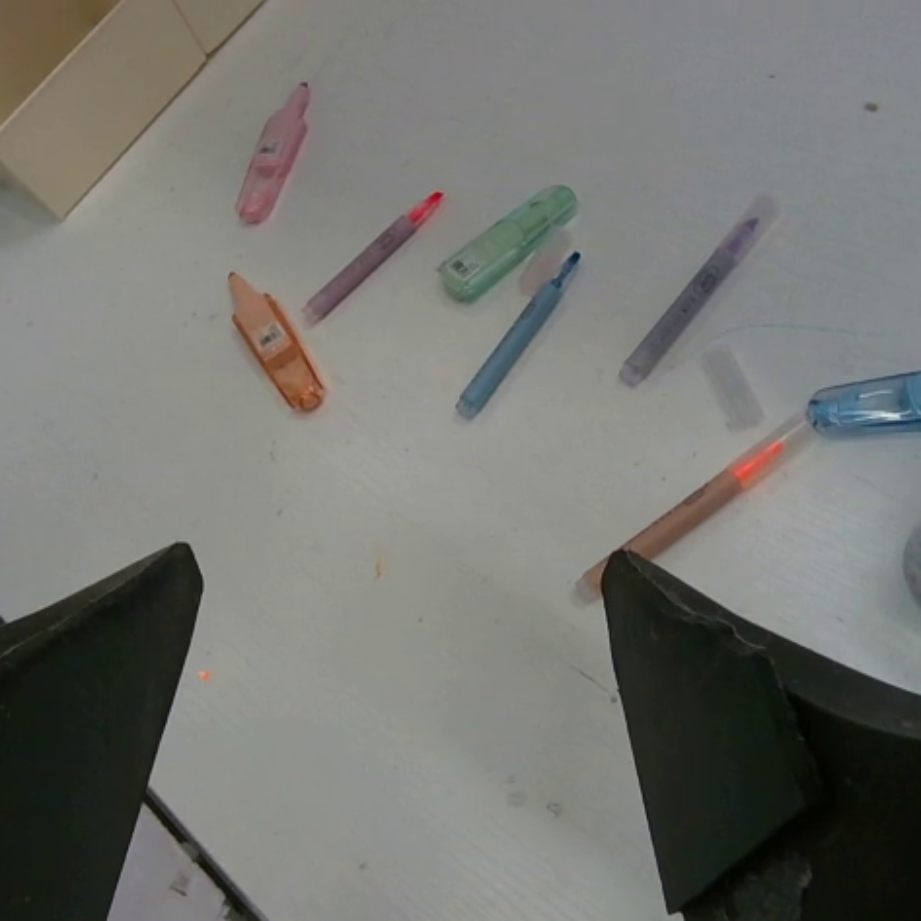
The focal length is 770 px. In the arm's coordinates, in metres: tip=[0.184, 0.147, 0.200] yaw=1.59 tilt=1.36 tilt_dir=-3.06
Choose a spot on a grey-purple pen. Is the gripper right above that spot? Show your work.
Grey-purple pen: at (400, 232)
Going straight down, the gripper lands at: (546, 720)
Gap right in the picture ≈ -0.065 m
Gap up in the picture ≈ 0.267 m
Picture right, in the arm's axes = (cos(yaw), sin(yaw)) = (cos(1.59), sin(1.59)) = (-0.019, 1.000)
Picture up, in the arm's axes = (-sin(yaw), cos(yaw)) = (-1.000, -0.019)
Move = gap right × picture right + gap up × picture up = -0.065 × (-0.019, 1.000) + 0.267 × (-1.000, -0.019) = (-0.266, -0.070) m
New position = tip + move = (0.184, 0.147) + (-0.266, -0.070) = (-0.082, 0.077) m
Distance to move = √((-0.266)² + (-0.070)²) = 0.275 m
Lined up (within 0.02 m)? 0.275 ≥ 0.02, so no
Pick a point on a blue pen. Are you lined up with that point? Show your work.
Blue pen: at (534, 316)
Going straight down, the gripper lands at: (546, 720)
Gap right in the picture ≈ 0.008 m
Gap up in the picture ≈ 0.194 m
Picture right, in the arm's axes = (cos(yaw), sin(yaw)) = (cos(1.59), sin(1.59)) = (-0.019, 1.000)
Picture up, in the arm's axes = (-sin(yaw), cos(yaw)) = (-1.000, -0.019)
Move = gap right × picture right + gap up × picture up = 0.008 × (-0.019, 1.000) + 0.194 × (-1.000, -0.019) = (-0.194, 0.004) m
New position = tip + move = (0.184, 0.147) + (-0.194, 0.004) = (-0.010, 0.151) m
Distance to move = √((-0.194)² + 0.004²) = 0.194 m
Lined up (within 0.02 m)? 0.194 ≥ 0.02, so no
